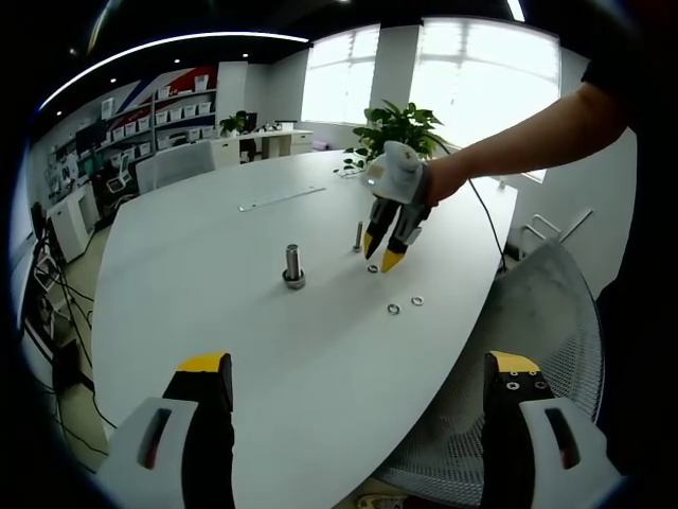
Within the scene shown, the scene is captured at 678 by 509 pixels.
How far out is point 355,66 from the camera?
8.349 ft

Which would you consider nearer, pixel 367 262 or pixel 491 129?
pixel 367 262

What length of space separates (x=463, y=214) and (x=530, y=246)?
1.214 meters

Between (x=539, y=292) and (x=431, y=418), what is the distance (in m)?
0.281

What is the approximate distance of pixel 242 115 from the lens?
8.122 ft

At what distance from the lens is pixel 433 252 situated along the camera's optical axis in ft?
1.511

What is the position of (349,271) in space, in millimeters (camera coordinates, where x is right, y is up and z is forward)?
(-3, -19, 378)

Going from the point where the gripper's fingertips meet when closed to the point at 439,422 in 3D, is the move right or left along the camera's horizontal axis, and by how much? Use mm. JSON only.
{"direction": "right", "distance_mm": 91}

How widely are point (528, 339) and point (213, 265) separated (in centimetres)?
53.9

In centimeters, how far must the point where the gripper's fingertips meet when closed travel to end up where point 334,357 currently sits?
14.1

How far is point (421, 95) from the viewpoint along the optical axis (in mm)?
2214

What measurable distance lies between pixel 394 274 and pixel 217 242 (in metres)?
0.357

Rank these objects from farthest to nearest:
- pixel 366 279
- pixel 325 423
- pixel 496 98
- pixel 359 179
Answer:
pixel 496 98 → pixel 359 179 → pixel 366 279 → pixel 325 423

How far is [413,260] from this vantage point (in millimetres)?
428

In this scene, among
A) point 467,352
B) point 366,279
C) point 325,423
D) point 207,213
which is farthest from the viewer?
point 207,213

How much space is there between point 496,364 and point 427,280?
30.3 cm

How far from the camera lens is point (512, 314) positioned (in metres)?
0.310

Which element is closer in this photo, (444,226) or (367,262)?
(367,262)

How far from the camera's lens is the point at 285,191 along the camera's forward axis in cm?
67.7

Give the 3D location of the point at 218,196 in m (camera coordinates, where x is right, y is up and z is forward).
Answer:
(-0.427, 0.206, 0.618)

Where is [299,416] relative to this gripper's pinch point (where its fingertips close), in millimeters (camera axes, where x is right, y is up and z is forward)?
(-55, -95, 65)

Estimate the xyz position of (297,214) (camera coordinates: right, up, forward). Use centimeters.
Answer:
(-13.4, 11.4, 54.2)

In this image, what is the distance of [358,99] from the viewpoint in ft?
9.178

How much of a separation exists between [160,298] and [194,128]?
158.53 inches

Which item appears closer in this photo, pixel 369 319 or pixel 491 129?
pixel 369 319

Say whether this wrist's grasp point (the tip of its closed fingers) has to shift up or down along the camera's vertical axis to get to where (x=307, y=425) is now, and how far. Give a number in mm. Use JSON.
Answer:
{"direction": "down", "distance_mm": 102}

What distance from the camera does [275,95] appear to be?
3649 millimetres
